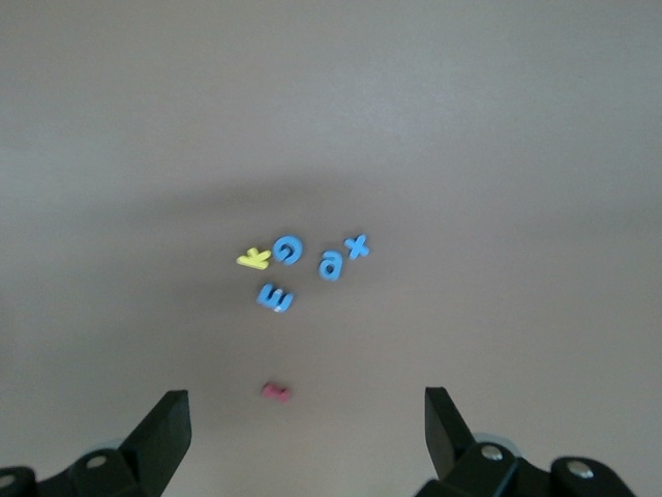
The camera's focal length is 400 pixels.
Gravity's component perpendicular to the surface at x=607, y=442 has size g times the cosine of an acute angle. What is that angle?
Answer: 0 degrees
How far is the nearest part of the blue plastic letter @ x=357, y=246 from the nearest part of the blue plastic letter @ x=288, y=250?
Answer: 48 mm
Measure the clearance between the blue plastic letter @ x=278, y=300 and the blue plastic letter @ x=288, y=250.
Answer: 29 mm
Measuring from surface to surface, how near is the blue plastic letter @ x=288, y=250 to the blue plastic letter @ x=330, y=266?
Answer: 24 mm
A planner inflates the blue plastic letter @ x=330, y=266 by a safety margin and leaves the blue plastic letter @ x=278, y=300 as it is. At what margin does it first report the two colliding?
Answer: 41 mm
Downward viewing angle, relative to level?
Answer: 76 degrees
